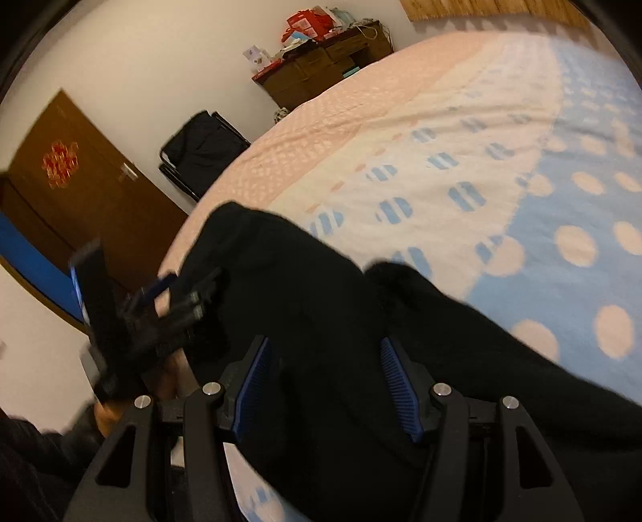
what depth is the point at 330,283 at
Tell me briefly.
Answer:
I'd say 6.5 in.
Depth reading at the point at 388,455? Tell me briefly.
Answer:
Depth: 4.0 in.
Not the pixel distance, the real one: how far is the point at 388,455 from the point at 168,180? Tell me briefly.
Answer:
roughly 84.1 in
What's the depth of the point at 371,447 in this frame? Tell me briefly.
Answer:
I'd estimate 4.2 in.
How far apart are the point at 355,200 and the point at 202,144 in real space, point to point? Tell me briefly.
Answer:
Somewhere around 71.1 in.
